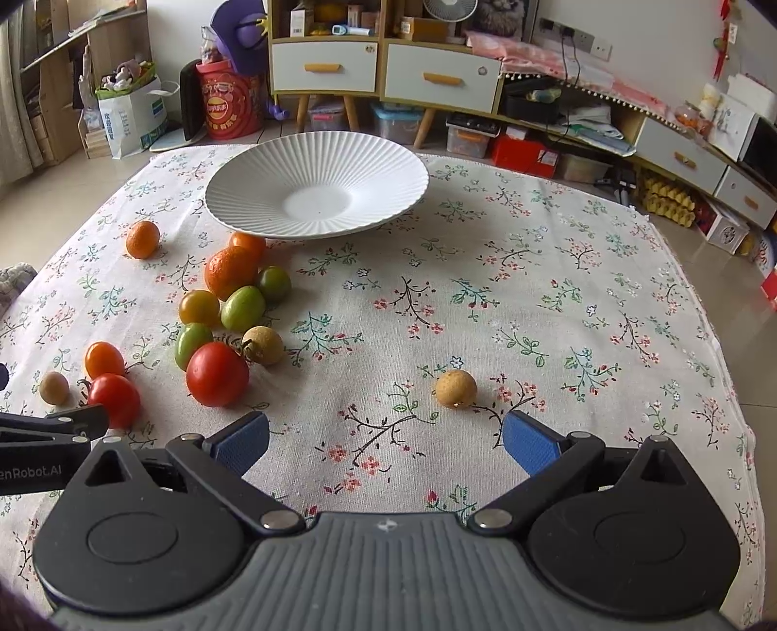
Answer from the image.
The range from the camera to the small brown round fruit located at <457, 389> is 20.8 cm.
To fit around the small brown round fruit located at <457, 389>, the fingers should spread 2.5 cm.
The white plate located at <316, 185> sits 35.5 cm from the camera.
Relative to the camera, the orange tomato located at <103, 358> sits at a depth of 19.0 cm.
